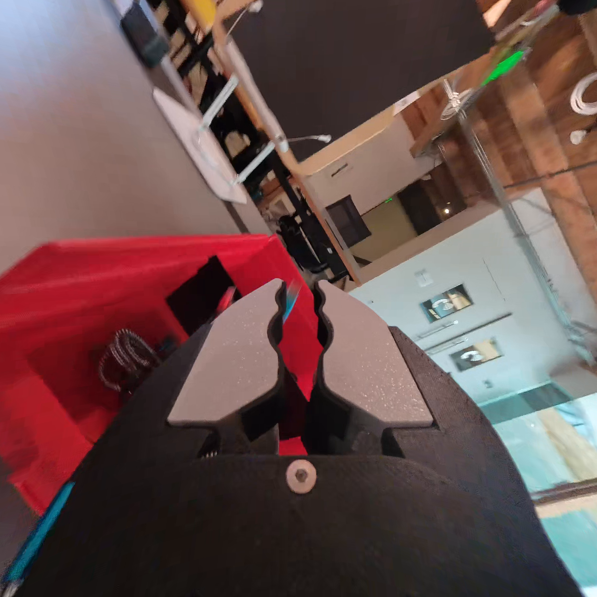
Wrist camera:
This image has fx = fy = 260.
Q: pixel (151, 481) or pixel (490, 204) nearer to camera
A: pixel (151, 481)
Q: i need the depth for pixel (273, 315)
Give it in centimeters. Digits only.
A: 10.0
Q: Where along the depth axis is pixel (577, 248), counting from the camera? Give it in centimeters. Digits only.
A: 339.3
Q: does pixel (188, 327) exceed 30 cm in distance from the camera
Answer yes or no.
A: no
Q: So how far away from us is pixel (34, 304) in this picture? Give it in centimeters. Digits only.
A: 11.8
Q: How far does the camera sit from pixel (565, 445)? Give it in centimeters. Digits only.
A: 410.8
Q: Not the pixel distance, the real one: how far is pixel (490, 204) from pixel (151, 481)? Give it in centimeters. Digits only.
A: 581.6
